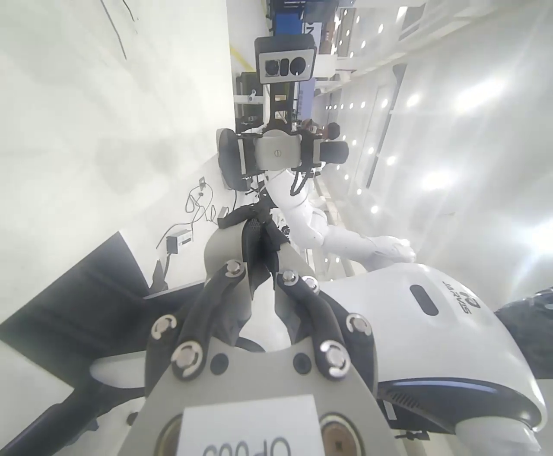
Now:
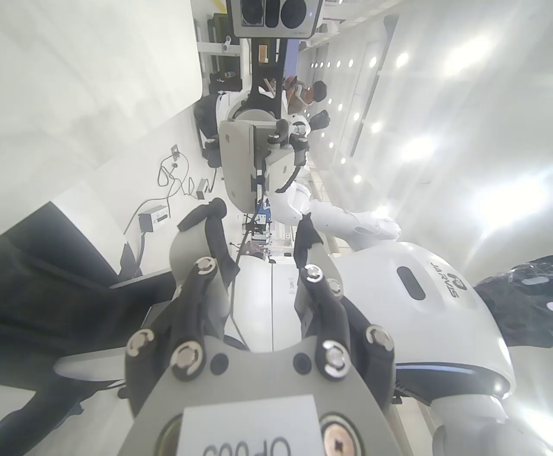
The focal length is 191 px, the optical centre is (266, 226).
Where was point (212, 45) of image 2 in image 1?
[239, 97]
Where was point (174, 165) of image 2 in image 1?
[200, 194]
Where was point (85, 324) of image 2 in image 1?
[120, 329]
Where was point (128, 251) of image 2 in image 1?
[159, 267]
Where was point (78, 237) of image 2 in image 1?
[124, 250]
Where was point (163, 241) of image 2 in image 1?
[186, 261]
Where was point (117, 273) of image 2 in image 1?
[149, 286]
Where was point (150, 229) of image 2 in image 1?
[175, 251]
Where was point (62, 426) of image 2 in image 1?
[74, 445]
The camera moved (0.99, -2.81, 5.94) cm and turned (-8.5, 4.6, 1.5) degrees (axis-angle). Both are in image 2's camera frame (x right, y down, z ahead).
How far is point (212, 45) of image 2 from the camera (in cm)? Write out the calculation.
Match in image 1: (239, 97)
Lens distortion: small
Corrected for the turn = (239, 97) rotated by (8.5, -4.6, -1.5) degrees = (214, 49)
Shift in y = 49 - 45 = 4 px, too small to triangulate
Estimated depth ~ 164.6 cm
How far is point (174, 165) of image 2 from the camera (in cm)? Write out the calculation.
Match in image 1: (200, 194)
Lens distortion: small
Corrected for the turn = (200, 194) rotated by (8.5, -4.6, -1.5) degrees = (178, 164)
Shift in x = 178 - 174 = 4 px, too small to triangulate
Estimated depth ~ 166.7 cm
